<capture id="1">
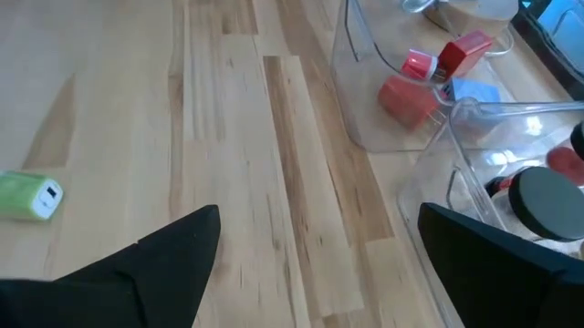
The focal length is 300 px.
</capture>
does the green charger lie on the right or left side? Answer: Left.
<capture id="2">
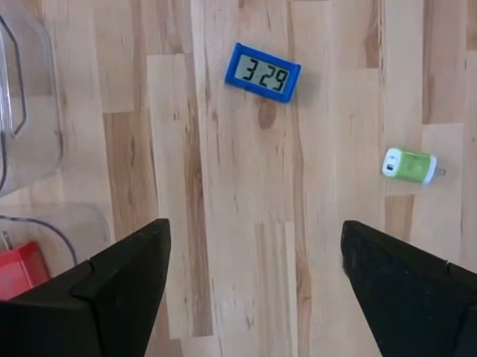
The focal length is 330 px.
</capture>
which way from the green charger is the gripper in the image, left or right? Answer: Left.
